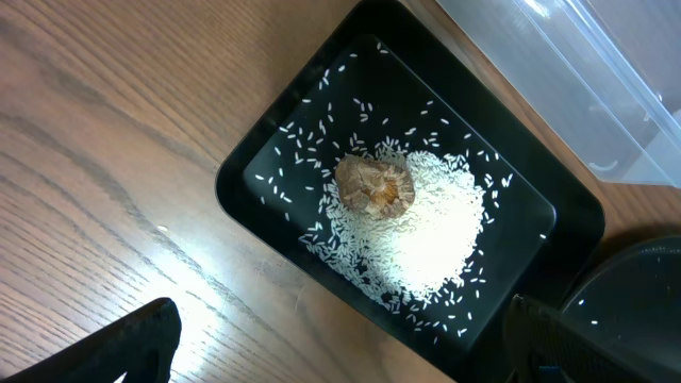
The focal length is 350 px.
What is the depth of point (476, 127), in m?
0.296
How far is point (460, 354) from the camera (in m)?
0.305
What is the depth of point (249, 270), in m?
0.265
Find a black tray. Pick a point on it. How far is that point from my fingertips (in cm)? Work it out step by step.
Where the fingertips would meet: pixel (339, 314), depth ≈ 9.5 cm
Black tray: pixel (398, 78), depth ≈ 28.2 cm
Ahead = object depth - fingertip depth = 28.2 - 9.5 = 18.7 cm
Right of the fingertips ≈ 4.6 cm
Down from the fingertips ≈ -12.7 cm
Total distance = sqrt(ahead^2 + right^2 + down^2) = sqrt(18.7^2 + 4.6^2 + (-12.7)^2) = 23.1 cm
